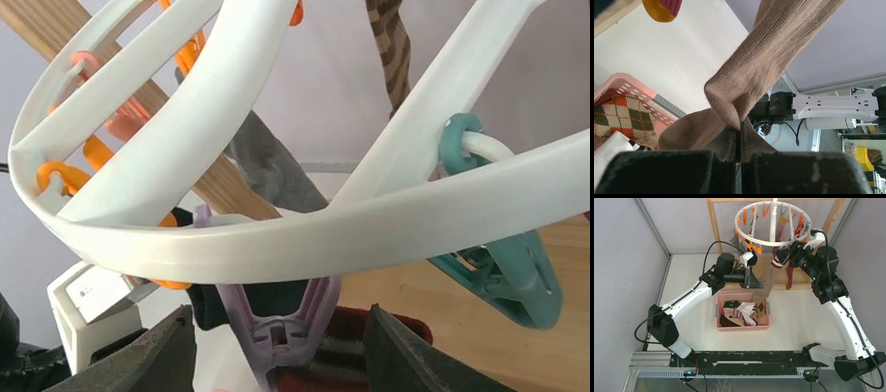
[INFO] distance from fingertips to the purple clip at 277,322: 0.6 cm
